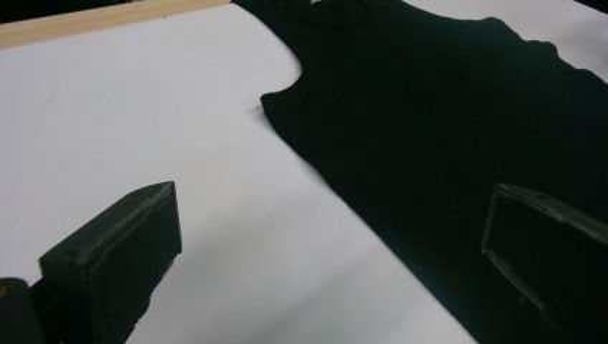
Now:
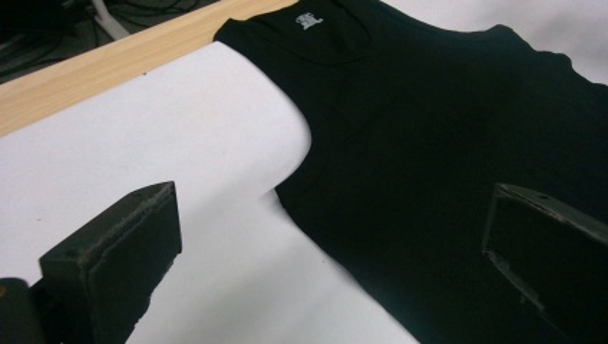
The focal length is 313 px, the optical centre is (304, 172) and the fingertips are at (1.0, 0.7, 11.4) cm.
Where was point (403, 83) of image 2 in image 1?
[394, 47]
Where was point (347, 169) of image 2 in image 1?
[331, 98]
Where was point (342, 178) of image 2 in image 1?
[324, 103]
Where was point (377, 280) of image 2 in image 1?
[352, 188]
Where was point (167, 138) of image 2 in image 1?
[175, 61]
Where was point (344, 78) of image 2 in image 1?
[340, 37]
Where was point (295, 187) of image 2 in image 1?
[281, 103]
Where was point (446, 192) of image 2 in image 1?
[421, 126]
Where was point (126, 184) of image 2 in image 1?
[133, 89]
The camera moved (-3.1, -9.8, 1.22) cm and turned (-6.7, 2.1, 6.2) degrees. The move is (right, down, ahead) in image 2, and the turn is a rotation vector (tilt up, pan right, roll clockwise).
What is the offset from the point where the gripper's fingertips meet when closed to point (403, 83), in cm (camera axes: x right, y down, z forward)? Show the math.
Match in image 1: (394, 47)
Lens distortion: small
Corrected for the turn = (394, 47) rotated by (6.7, -2.1, -6.2) degrees = (370, -5)
Parallax in y = -5 − 83 = -88 px
Pixels from centre = -5 − 172 = -177 px
Depth = (focal length × move down − pixels from centre × move ahead) ÷ parallax = (313 × (-9.8) − (-177) × 1.22) ÷ (-88) = (-3067.4 − (-215.94)) ÷ (-88) = -2851.46 ÷ (-88) = 32.4 cm
Right of the camera ≈ 10.4 cm
Down from the camera ≈ -9.2 cm
From the fingertips = (right, down, depth) − fingertips = (10.4, -9.2, 32.4) − (1.0, 0.7, 11.4) = (9.4, -9.9, 21.0) cm
Is that point where the fingertips would close? no
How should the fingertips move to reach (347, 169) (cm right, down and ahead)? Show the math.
Match in image 1: (331, 98)
Lens distortion: small
Corrected for the turn = (331, 98) rotated by (6.7, -2.1, -6.2) degrees = (310, 56)
Parallax in y = 56 − 169 = -113 px
Pixels from centre = 56 − 172 = -116 px
Depth = (focal length × move down − pixels from centre × move ahead) ÷ parallax = (313 × (-9.8) − (-116) × 1.22) ÷ (-113) = (-3067.4 − (-141.52)) ÷ (-113) = -2925.88 ÷ (-113) = 25.9 cm
Right of the camera = (x − centre x) × depth ÷ focal length = (347 − 304) × 25.9 ÷ 313 = 3.6 cm
Down from the camera = (y − centre y) × depth ÷ focal length = (169 − 172) × 25.9 ÷ 313 = -0.2 cm
From the fingertips = (right, down, depth) − fingertips = (3.6, -0.2, 25.9) − (1.0, 0.7, 11.4) = (2.6, -0.9, 14.5) cm
Is that point where the fingertips would close? no
